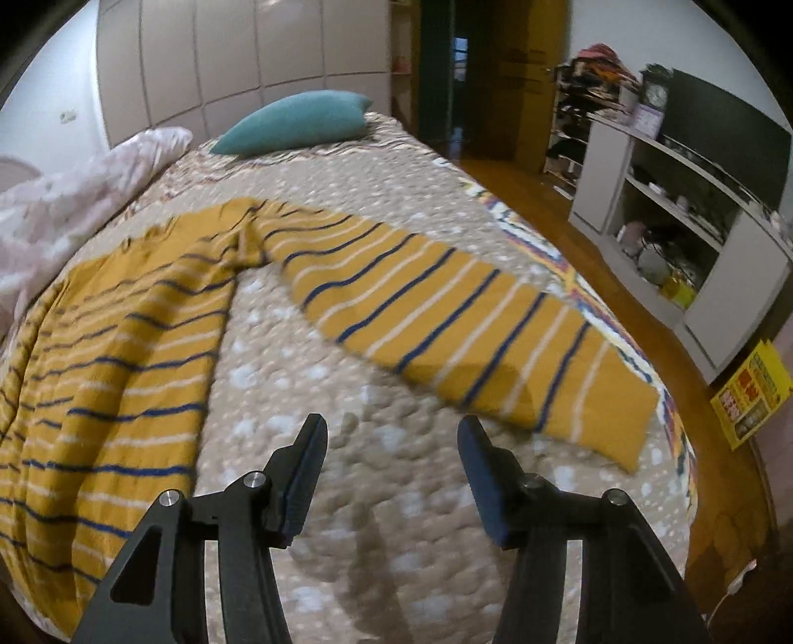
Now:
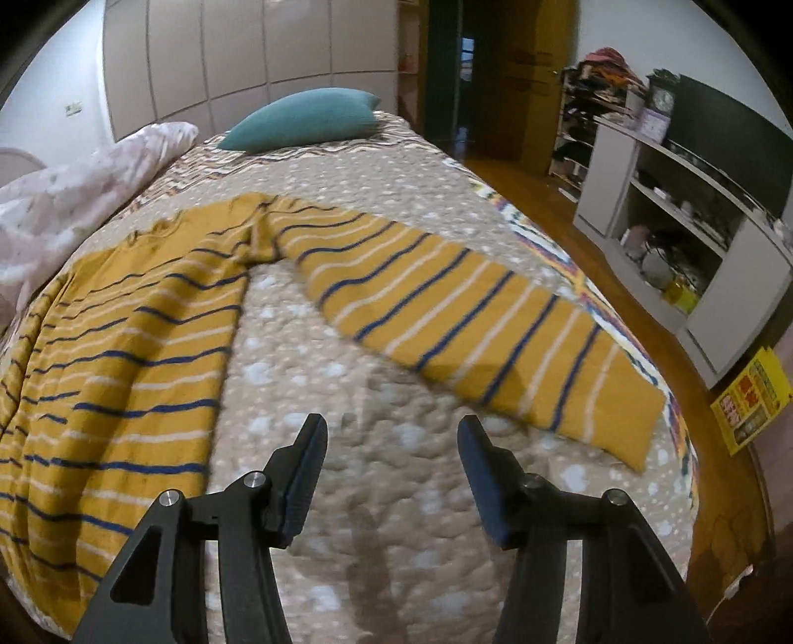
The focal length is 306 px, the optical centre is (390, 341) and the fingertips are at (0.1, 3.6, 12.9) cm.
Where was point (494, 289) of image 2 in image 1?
[480, 287]
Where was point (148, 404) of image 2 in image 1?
[139, 409]
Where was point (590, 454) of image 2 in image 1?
[579, 454]
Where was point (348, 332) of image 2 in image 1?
[331, 334]
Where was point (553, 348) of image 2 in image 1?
[540, 346]
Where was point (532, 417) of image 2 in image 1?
[516, 417]
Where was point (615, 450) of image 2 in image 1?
[605, 450]
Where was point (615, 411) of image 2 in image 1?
[605, 410]
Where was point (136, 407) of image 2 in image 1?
[127, 412]
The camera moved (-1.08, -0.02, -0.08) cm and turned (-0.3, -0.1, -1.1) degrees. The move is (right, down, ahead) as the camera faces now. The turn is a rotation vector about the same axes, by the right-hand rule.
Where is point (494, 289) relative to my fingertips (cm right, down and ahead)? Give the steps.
Same point in image 1: (480, 287)
Lens distortion: too large to triangulate
Depth ≈ 22.3 cm
Right of the camera ≈ 8.0 cm
Down from the camera ≈ -4.1 cm
From the fingertips = (right, down, depth) - fingertips = (8.0, -4.1, 22.3) - (0.1, 3.6, 12.9) = (7.9, -7.7, 9.4) cm
Between the fingers? no
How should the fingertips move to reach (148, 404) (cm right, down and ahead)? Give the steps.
Same point in image 1: (139, 409)
Lens distortion: too large to triangulate
Depth ≈ 15.8 cm
Right of the camera ≈ -16.6 cm
Down from the camera ≈ 4.3 cm
From the fingertips = (right, down, depth) - fingertips = (-16.6, 4.3, 15.8) - (0.1, 3.6, 12.9) = (-16.7, 0.7, 2.9) cm
Between the fingers? no
